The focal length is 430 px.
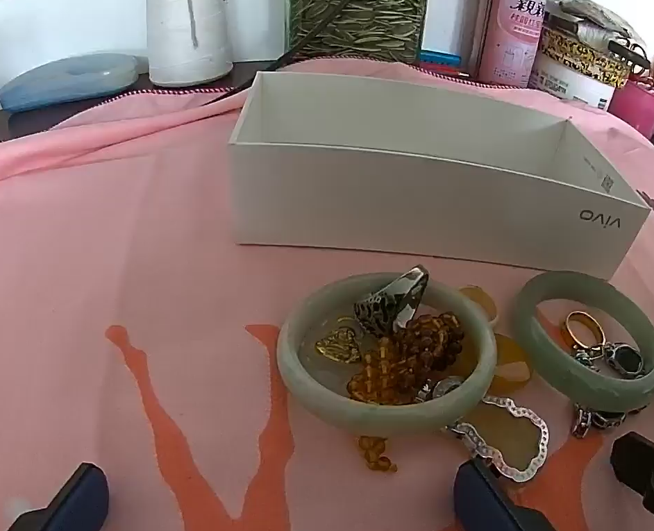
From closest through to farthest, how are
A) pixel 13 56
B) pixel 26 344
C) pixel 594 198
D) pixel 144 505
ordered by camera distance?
pixel 144 505 → pixel 26 344 → pixel 594 198 → pixel 13 56

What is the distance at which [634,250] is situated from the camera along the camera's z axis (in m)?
0.211

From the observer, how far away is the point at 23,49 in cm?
31.9

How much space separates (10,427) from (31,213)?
0.130m

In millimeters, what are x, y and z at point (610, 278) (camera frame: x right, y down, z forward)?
(148, -1, 188)

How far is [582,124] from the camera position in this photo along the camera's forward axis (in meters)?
0.341

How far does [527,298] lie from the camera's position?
0.156 meters

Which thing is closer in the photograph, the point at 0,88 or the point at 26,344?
the point at 26,344

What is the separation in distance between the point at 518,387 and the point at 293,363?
8.0cm

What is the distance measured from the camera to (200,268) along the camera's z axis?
0.538 feet

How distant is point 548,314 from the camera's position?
0.164 m

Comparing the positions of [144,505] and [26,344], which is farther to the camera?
[26,344]

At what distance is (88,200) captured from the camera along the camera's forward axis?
196 mm

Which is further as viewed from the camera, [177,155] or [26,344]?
[177,155]

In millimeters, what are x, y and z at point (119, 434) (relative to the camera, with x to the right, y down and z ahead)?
(-62, 49, 110)

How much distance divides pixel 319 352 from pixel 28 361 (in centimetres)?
10.6

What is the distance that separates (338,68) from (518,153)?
141mm

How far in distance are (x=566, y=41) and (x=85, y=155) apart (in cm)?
42.5

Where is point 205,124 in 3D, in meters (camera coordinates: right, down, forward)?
(-0.073, -0.091, 0.251)

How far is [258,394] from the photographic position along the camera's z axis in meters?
0.126

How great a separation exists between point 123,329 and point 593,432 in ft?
0.573

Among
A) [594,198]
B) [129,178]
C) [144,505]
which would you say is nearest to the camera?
[144,505]

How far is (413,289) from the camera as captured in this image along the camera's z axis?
5.11 inches
